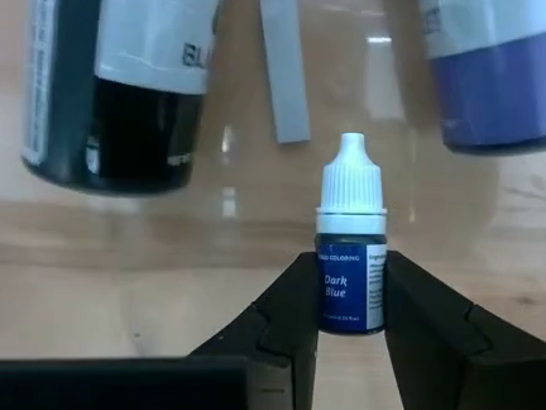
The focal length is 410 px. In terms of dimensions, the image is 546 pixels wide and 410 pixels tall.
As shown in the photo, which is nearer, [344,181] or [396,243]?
[344,181]

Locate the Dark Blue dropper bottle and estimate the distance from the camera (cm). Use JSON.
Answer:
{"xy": [353, 271], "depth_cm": 9.2}

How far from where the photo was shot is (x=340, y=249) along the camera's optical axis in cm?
9.3

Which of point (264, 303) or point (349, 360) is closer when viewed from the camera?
point (264, 303)

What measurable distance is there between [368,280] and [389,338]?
15mm

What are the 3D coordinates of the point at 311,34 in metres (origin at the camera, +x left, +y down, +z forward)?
(-0.010, -0.045, 0.108)

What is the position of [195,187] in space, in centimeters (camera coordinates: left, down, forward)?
(2.2, -0.5, 12.4)

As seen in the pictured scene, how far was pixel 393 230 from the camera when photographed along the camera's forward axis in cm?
12.4

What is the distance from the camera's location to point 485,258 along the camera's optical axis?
0.405 feet

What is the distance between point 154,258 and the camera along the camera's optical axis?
0.433ft

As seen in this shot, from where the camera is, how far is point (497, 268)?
0.408 feet

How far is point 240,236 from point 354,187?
0.04 meters

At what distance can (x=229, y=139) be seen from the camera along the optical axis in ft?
0.39

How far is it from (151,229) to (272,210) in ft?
0.12

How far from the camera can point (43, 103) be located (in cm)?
8.5

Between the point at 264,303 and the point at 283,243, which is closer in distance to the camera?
the point at 264,303

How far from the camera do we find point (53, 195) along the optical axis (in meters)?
0.13

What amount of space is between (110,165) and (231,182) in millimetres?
41
